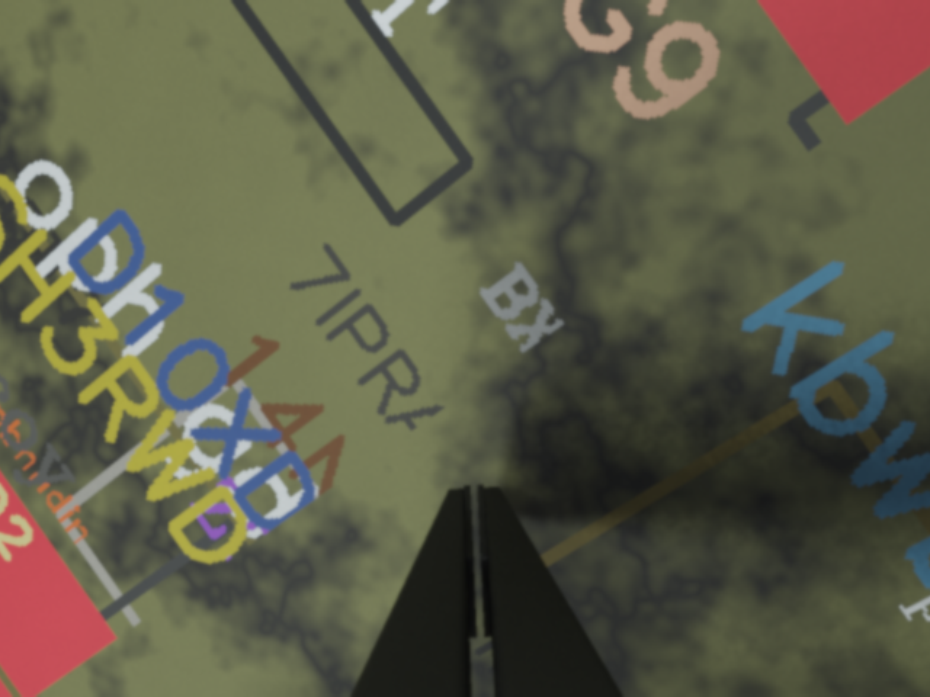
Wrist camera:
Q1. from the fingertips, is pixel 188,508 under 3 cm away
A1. No.

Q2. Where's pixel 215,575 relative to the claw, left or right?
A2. Left.

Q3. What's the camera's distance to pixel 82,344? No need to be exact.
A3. 16 cm.

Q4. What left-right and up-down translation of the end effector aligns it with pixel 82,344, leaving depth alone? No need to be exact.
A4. Left by 7 cm, then up by 1 cm.

